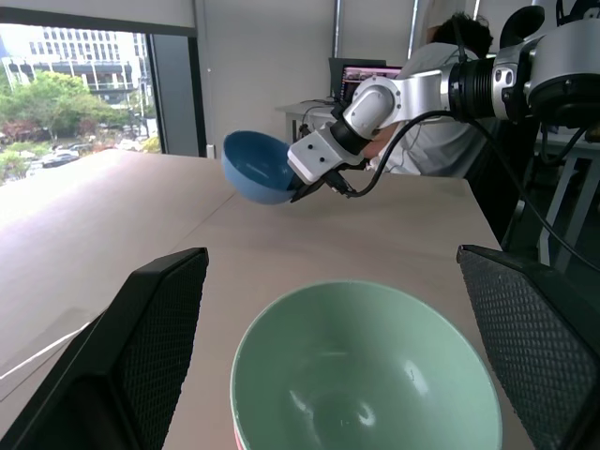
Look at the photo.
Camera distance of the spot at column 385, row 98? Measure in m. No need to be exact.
About 0.37 m.
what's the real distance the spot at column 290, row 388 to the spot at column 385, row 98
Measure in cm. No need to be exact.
About 29 cm.
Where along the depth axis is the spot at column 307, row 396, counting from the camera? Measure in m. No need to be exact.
About 0.23 m.
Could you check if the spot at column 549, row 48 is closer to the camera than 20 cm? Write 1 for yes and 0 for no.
0
